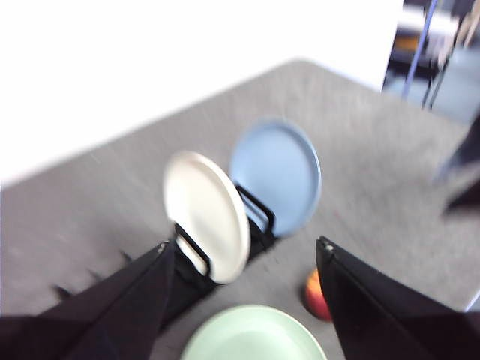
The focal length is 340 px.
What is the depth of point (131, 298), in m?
0.094
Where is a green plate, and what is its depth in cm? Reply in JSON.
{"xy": [247, 331], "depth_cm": 50.2}
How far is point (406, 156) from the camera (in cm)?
78.1
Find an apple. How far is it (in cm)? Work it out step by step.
Position in the image: (317, 305)
Edge pixels: (309, 276), (321, 318)
Size in pixels = sqrt((321 - 309)^2 + (318 - 276)^2) = 44 px
Real size ≈ 6.5 cm
Distance = focal length * real size / size in pixels = 340 * 6.5 / 44 = 50.2 cm
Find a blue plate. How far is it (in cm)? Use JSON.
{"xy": [274, 164], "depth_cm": 61.8}
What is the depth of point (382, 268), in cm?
58.2
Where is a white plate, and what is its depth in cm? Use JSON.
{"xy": [204, 202], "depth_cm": 54.8}
